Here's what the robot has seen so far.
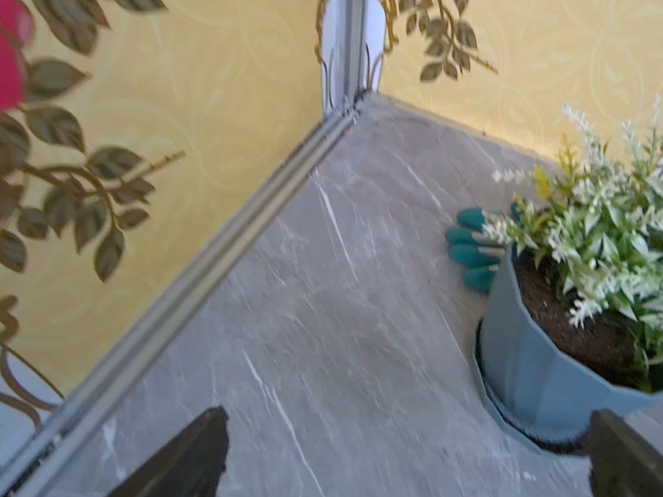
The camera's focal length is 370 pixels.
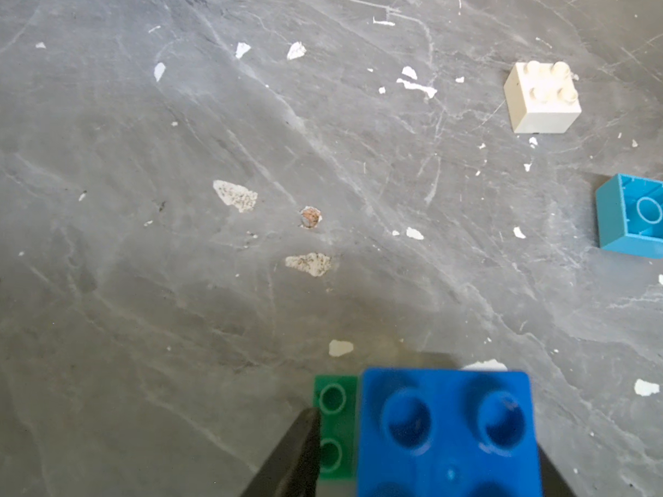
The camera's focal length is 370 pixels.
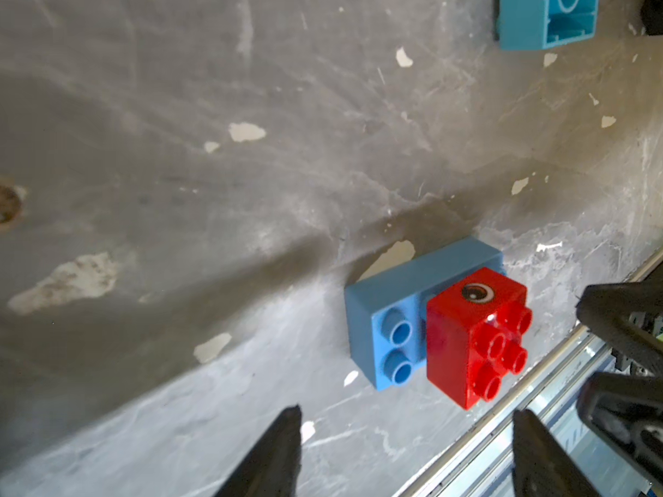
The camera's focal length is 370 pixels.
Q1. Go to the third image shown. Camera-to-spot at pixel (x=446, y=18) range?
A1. 4.5 in

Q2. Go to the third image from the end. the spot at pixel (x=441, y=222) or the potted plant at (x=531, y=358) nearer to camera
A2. the potted plant at (x=531, y=358)

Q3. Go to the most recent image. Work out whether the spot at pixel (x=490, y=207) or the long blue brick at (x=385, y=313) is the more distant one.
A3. the spot at pixel (x=490, y=207)

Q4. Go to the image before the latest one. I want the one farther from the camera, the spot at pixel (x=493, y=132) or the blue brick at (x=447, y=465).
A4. the spot at pixel (x=493, y=132)

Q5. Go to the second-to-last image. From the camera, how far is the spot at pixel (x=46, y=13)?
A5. 8.7 in

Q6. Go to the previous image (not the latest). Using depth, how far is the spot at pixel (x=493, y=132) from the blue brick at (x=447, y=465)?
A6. 6.9 in

